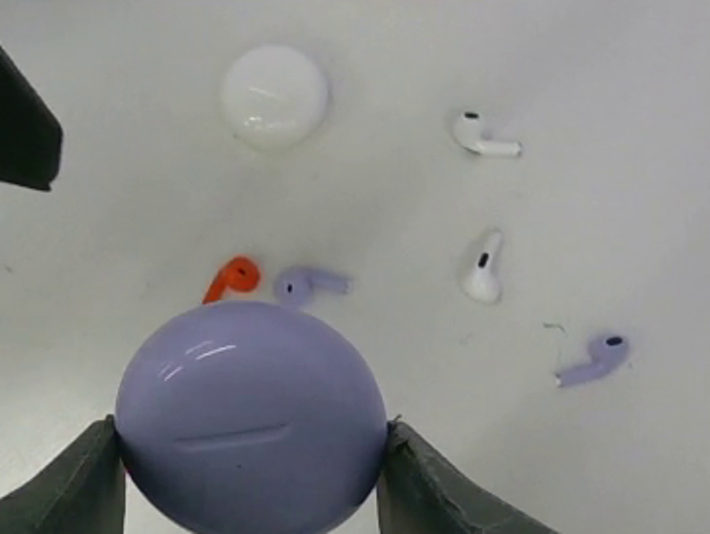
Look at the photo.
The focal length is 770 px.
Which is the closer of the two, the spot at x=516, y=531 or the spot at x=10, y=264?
Comparing the spot at x=516, y=531 with the spot at x=10, y=264, the nearer to the camera is the spot at x=516, y=531.
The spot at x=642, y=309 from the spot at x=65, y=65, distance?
The spot at x=642, y=309 and the spot at x=65, y=65 sit about 28.9 cm from each other.
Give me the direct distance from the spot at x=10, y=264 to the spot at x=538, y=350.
The distance from the spot at x=10, y=264 to the spot at x=538, y=350 is 23.9 cm.
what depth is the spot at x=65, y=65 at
The distance between the lens and the spot at x=65, y=65 is 37.2 cm.
